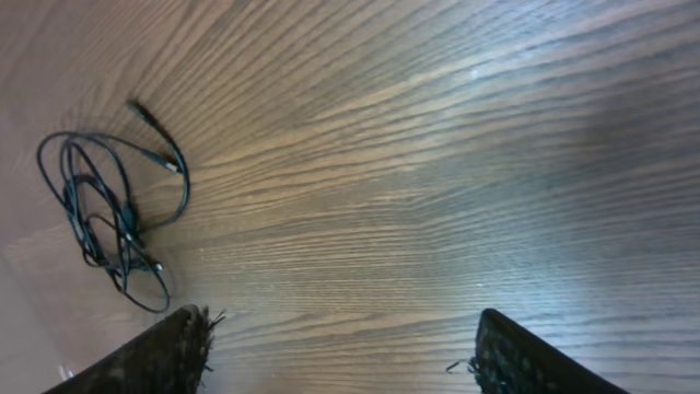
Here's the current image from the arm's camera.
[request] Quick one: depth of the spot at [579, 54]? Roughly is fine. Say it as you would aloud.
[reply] seventeen centimetres
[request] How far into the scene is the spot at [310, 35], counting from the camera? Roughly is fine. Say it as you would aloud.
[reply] twenty-four centimetres
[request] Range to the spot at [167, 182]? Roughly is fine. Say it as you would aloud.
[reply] thirty-seven centimetres
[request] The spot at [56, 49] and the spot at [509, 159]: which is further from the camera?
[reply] the spot at [56, 49]
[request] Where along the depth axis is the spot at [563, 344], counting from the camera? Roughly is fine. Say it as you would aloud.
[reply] twenty-two centimetres
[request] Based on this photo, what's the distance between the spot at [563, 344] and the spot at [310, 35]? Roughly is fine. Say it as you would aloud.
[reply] twenty-six centimetres
